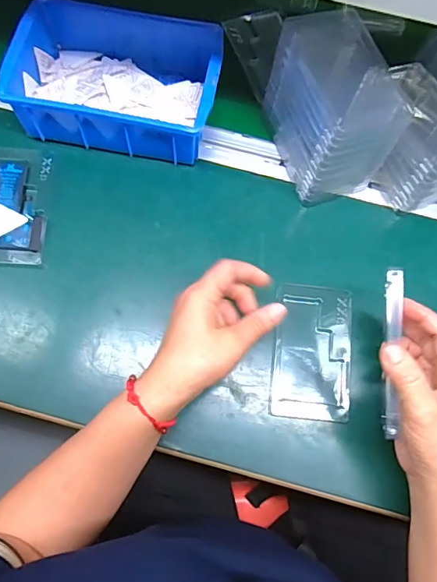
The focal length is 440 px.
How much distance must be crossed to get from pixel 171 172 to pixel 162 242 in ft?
0.272

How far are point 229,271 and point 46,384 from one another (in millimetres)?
208

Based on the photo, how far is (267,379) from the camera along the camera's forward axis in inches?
16.59

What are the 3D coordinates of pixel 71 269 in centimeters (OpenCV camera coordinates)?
(-14.7, -2.1, 44.2)

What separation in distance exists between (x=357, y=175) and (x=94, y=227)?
27.2 centimetres

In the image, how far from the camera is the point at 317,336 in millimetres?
433

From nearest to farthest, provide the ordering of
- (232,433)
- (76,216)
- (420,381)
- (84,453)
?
1. (420,381)
2. (84,453)
3. (232,433)
4. (76,216)

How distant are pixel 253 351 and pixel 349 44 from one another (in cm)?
29.3

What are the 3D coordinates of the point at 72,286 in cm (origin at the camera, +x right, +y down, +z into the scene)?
(-14.5, -0.4, 44.0)

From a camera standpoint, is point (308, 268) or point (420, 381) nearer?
point (420, 381)

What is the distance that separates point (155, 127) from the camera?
1.405 feet

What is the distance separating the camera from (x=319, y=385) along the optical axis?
0.421 m

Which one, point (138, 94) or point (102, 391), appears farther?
point (138, 94)

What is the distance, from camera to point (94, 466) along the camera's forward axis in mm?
342

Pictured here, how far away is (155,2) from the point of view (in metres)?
0.891

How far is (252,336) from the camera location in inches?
13.77

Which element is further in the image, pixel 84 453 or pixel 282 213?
pixel 282 213

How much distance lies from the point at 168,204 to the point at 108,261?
8.6 centimetres

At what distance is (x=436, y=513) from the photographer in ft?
1.067

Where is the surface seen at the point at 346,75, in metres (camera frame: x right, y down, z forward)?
(0.117, -0.199, 0.419)

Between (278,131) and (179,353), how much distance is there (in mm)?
276

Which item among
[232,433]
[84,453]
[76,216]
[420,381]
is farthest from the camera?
[76,216]

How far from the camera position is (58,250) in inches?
17.58
